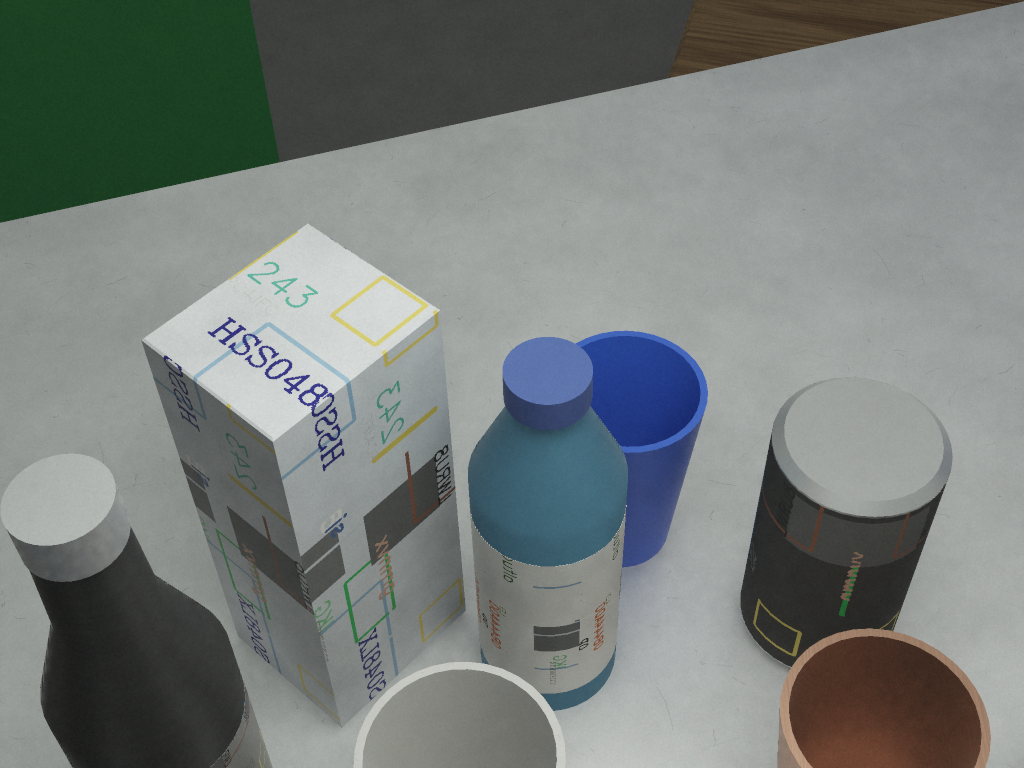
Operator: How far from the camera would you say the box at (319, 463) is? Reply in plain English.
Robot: Somewhere near 45.7 centimeters.
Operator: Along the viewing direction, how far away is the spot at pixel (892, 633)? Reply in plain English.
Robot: I'd say 48.3 centimeters.
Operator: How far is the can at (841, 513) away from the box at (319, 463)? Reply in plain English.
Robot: Approximately 18.7 centimeters.
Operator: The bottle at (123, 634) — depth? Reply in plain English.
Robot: That's 39.4 centimeters.
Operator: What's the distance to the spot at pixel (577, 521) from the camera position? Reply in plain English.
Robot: 48.1 centimeters.
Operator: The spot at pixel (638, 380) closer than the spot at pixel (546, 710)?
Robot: nope
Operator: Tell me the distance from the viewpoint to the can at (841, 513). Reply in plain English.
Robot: 49.7 centimeters or so.
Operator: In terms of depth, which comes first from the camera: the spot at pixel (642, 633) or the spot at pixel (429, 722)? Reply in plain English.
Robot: The closer one is the spot at pixel (429, 722).
